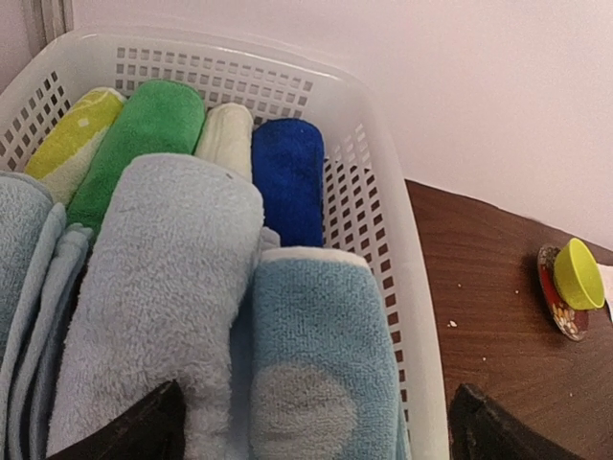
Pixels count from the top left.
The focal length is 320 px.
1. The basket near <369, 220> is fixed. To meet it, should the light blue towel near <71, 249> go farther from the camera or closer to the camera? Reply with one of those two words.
Farther.
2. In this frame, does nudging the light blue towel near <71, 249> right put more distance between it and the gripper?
No.
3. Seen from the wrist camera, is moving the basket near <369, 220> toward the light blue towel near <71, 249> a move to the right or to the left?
Left.
